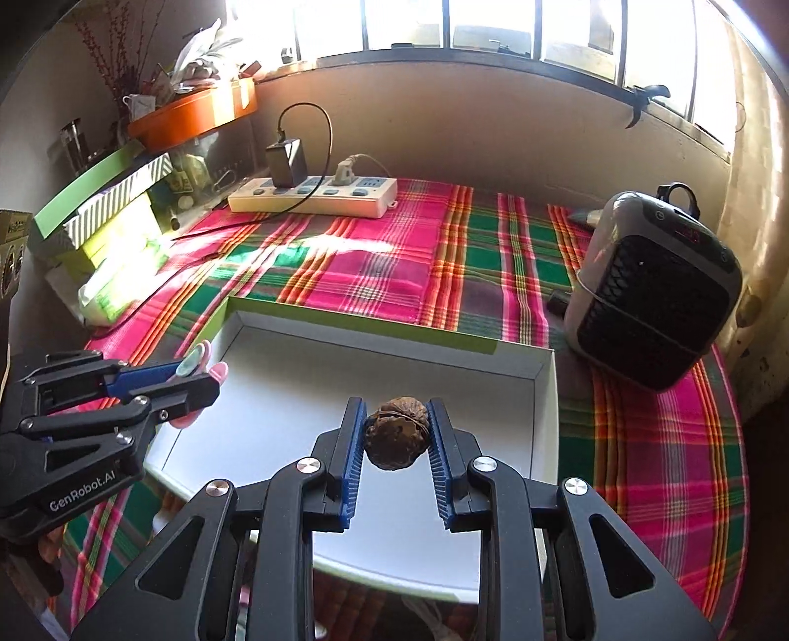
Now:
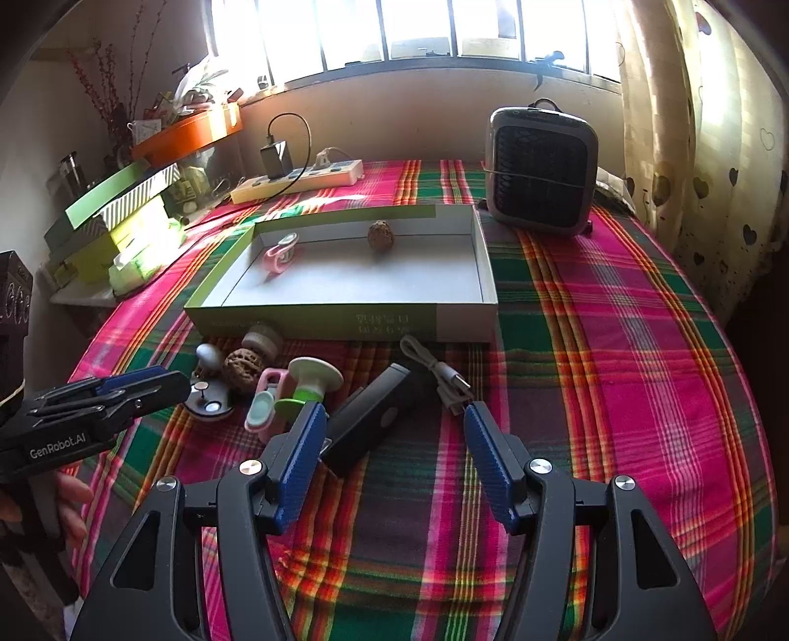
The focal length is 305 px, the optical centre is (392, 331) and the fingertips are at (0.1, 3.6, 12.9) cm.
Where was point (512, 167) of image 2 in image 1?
[622, 297]
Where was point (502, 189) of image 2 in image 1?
[595, 318]
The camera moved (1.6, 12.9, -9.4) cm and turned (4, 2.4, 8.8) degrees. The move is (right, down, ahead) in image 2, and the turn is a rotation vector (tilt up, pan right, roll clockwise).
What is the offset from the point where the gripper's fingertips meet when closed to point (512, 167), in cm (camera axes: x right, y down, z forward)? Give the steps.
In image 1: (622, 297)
Lens distortion: too large to triangulate
Estimated depth ≈ 24.9 cm
Right of the camera ≈ 11.7 cm
Down from the camera ≈ -16.0 cm
From the fingertips = (right, down, depth) - fingertips = (11.7, -16.0, 24.9) - (0.1, 3.6, 12.9) = (11.6, -19.6, 12.0) cm
Between the fingers? no
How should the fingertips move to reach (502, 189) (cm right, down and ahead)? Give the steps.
In image 1: (595, 318)
Lens distortion: too large to triangulate
Estimated depth ≈ 27.0 cm
Right of the camera ≈ 11.1 cm
Down from the camera ≈ -14.4 cm
From the fingertips = (right, down, depth) - fingertips = (11.1, -14.4, 27.0) - (0.1, 3.6, 12.9) = (11.0, -18.0, 14.1) cm
Between the fingers? no
